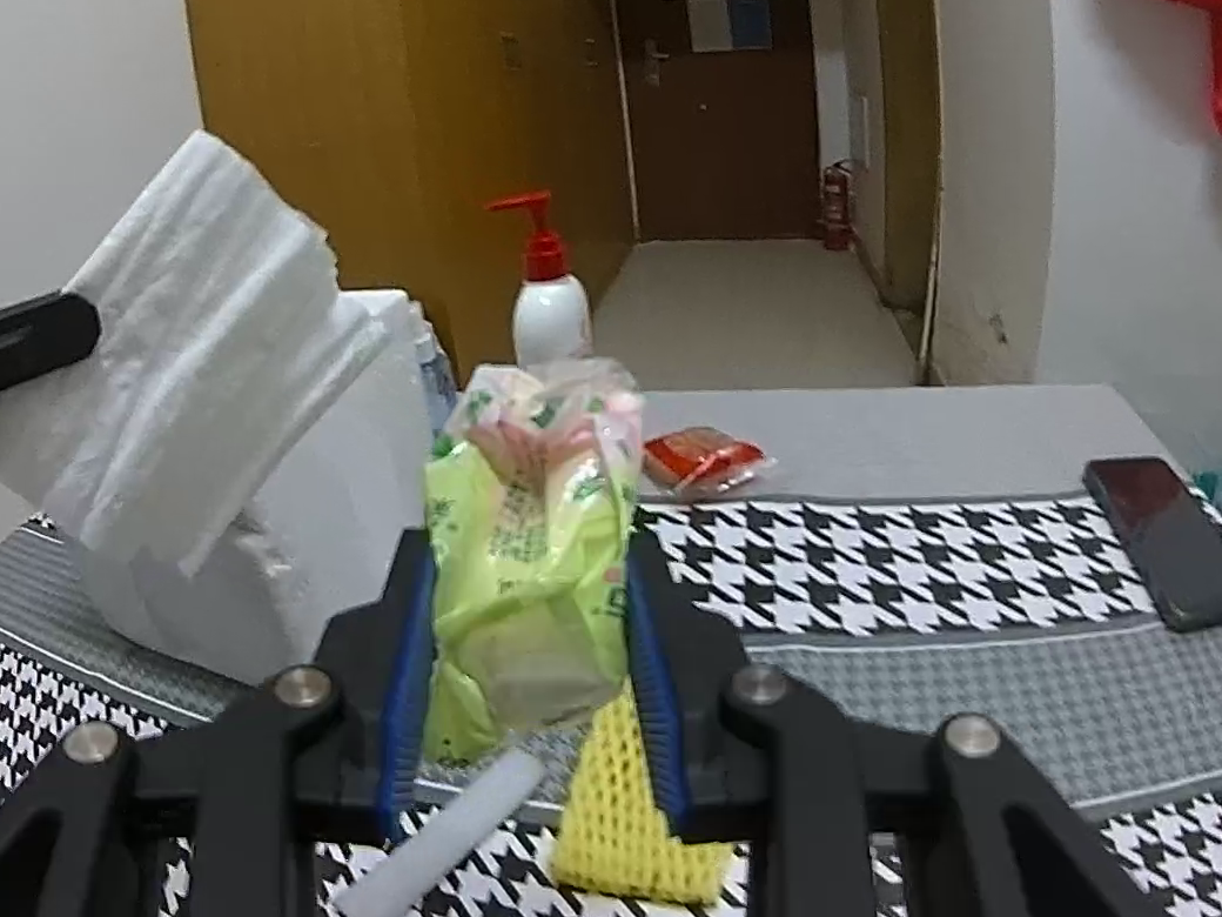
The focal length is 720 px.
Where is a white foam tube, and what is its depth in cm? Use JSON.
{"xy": [373, 903], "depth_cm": 21.7}
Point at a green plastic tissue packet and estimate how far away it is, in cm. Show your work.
Pixel: (529, 484)
Opposite edges: (434, 560), (624, 561)
Size in pixels = sqrt((624 - 434)**2 + (561 - 560)**2) = 190 px
True size ~ 3.1 cm
Depth = focal length * true size / size in pixels = 720 * 3.1 / 190 = 11.7 cm
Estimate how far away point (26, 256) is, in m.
1.138
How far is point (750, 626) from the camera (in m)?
0.346
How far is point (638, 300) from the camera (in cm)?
315.2
